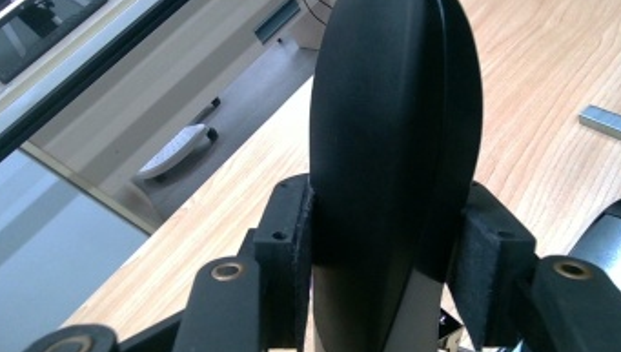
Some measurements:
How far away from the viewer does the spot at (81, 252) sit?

1338 millimetres

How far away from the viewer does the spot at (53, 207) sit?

1255 millimetres

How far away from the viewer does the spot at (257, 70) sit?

2203 millimetres

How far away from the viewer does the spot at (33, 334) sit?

1334 millimetres

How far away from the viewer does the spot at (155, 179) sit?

1988 millimetres

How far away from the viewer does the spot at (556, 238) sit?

249 millimetres

